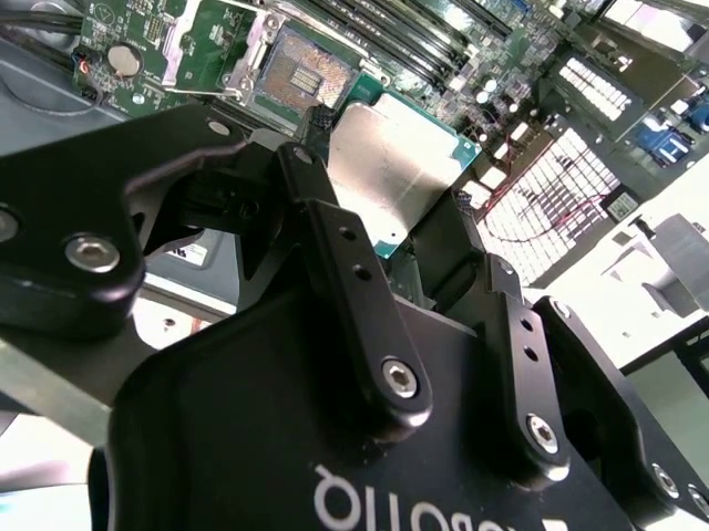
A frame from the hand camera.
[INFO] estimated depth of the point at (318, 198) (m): 0.10
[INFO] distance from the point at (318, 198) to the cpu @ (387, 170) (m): 0.06
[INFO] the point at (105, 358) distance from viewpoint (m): 0.07
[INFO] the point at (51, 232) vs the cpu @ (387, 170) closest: point at (51, 232)
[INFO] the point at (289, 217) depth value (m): 0.10
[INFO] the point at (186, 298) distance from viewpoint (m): 0.24
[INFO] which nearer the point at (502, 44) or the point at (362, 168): point at (362, 168)
